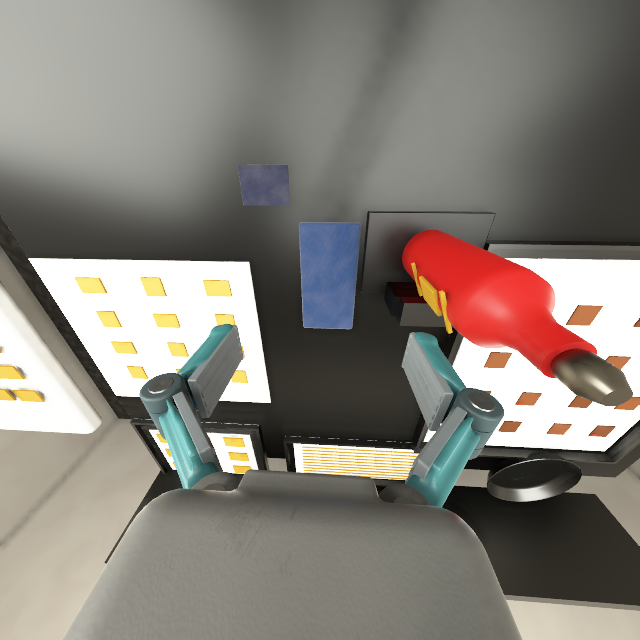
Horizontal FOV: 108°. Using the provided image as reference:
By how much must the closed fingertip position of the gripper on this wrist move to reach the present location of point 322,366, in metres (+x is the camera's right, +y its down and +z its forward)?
(0.006, 0.113, 0.497)

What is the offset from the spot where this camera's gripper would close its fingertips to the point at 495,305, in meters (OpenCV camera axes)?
(0.165, -0.028, 0.083)

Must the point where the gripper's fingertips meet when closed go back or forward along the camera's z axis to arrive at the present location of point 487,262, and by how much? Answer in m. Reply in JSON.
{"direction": "forward", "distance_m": 0.112}

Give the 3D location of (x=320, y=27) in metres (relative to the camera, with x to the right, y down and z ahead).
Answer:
(0.001, -0.407, 0.320)

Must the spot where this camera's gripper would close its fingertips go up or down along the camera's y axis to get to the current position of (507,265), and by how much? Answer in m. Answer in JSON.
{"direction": "up", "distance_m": 0.069}

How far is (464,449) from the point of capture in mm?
77

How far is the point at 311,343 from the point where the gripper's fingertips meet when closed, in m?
0.462

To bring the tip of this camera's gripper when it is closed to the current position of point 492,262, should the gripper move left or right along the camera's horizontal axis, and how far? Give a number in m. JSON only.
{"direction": "right", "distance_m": 0.182}

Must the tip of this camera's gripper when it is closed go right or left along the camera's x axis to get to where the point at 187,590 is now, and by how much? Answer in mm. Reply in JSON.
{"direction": "left", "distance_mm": 22}

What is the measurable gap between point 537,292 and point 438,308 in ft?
0.335

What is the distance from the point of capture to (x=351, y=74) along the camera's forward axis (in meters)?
0.342

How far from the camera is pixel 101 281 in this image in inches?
20.77

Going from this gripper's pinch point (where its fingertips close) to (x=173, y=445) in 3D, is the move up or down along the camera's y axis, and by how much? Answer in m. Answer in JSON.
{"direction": "down", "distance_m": 0.028}

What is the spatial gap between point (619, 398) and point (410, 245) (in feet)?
1.079

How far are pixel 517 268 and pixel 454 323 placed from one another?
77 millimetres

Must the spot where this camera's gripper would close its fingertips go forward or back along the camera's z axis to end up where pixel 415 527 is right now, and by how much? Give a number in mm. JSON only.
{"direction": "back", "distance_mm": 92}

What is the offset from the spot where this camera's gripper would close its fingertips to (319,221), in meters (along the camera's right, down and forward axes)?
(-0.002, -0.206, 0.311)

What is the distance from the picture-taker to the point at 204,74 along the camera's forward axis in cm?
35.0

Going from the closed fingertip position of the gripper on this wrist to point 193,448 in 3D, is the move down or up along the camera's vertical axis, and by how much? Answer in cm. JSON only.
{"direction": "down", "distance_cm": 2.4}

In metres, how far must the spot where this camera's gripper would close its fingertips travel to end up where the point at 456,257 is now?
0.245
